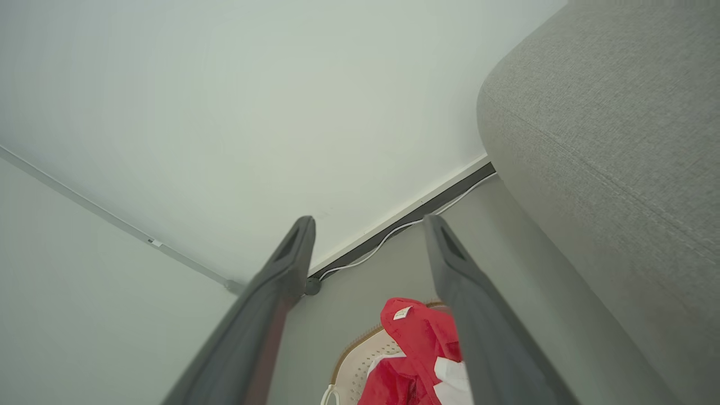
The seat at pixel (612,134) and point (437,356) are 34 centimeters apart.
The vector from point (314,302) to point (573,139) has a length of 79 centimeters.
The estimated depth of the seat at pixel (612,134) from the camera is 22 centimeters.
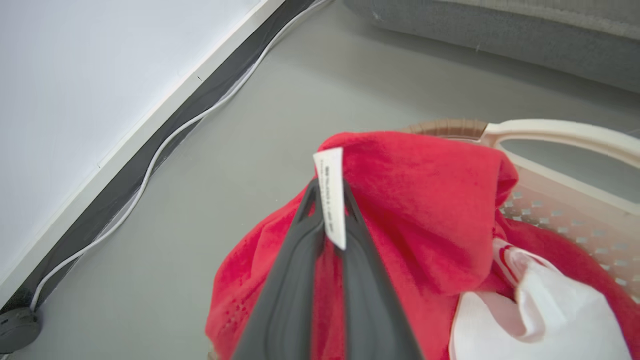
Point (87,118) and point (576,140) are 48 centimeters apart.
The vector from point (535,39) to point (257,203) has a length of 34 centimeters.
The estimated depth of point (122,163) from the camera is 35 centimeters.
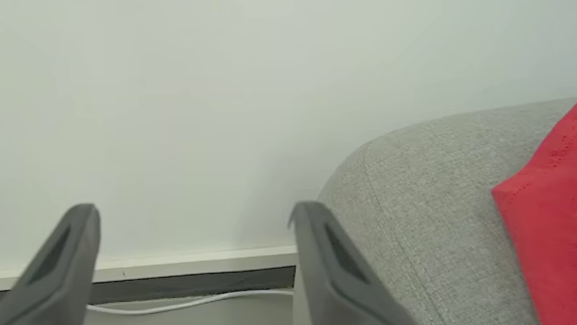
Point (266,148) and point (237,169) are 4 centimeters apart.
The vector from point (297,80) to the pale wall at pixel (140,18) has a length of 16 centimeters.
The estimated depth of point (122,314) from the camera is 58 centimeters.
